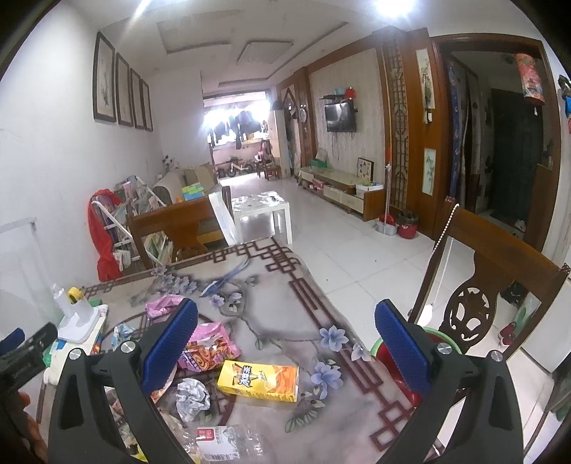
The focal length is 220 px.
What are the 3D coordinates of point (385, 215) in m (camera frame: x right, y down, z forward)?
(1.061, -0.269, 2.151)

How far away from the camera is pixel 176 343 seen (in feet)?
0.279

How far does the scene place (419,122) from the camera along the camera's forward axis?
166.9cm

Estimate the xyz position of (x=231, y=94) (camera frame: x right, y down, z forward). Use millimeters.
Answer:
(-1329, -3561, 4349)

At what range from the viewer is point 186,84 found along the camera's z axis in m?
2.468

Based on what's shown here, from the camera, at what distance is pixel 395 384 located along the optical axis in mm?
279

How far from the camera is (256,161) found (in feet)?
17.314

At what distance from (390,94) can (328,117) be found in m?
1.371

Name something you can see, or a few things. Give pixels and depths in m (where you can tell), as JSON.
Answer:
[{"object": "chair", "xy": [496, 285]}, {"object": "yellow carton", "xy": [258, 380], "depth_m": 0.300}, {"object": "red bin", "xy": [403, 383]}]

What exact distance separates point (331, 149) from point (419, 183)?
179.2 centimetres

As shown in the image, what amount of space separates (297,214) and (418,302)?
8.095 ft

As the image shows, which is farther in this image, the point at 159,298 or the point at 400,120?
the point at 400,120

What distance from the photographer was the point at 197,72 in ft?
7.946

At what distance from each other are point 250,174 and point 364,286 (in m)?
4.728

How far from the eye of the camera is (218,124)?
4.877 m

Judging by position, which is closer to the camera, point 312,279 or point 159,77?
point 312,279

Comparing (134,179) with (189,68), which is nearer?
(134,179)

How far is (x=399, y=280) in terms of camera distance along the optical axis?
155.2 cm
